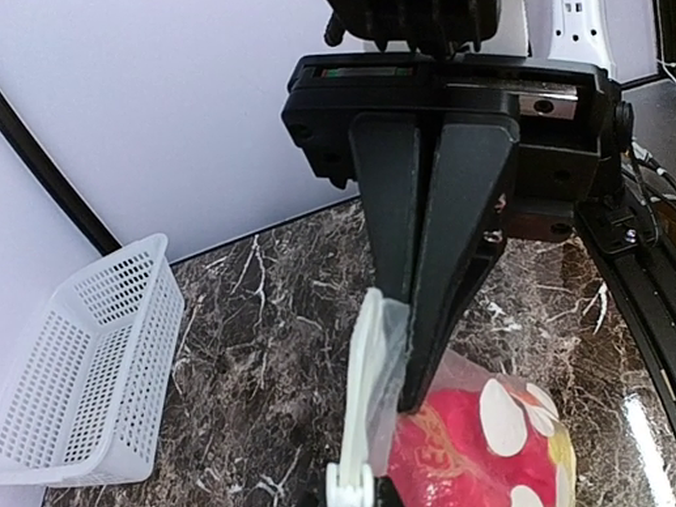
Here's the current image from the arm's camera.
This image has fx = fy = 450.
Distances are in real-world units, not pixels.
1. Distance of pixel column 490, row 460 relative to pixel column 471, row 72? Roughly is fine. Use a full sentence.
The distance from pixel column 471, row 72 to pixel column 490, row 460 is 5 inches.
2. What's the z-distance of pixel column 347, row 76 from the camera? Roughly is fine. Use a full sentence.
From the lens, pixel column 347, row 76 is about 5 inches away.
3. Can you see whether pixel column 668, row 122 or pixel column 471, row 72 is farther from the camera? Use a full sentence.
In this photo, of pixel column 668, row 122 and pixel column 471, row 72, the more distant one is pixel column 668, row 122.
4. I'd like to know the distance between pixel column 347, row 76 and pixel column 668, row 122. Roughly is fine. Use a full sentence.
Between pixel column 347, row 76 and pixel column 668, row 122, the distance is 22 inches.
